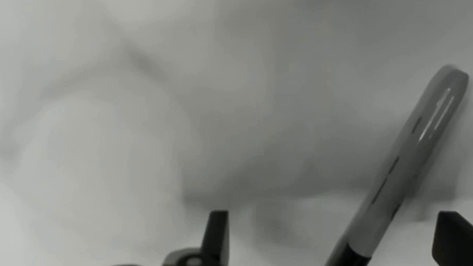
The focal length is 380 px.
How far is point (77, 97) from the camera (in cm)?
16.2
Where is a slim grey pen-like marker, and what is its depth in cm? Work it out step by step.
Location: (442, 96)
Edge pixels: (374, 183), (403, 200)
Apparent size = sqrt((403 - 374)^2 + (200 - 183)^2) = 34 px
True size ≈ 1.5 cm
Distance = focal length * true size / apparent size = 380 * 1.5 / 34 = 16.8 cm
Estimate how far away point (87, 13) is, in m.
0.148
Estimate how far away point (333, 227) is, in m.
0.184
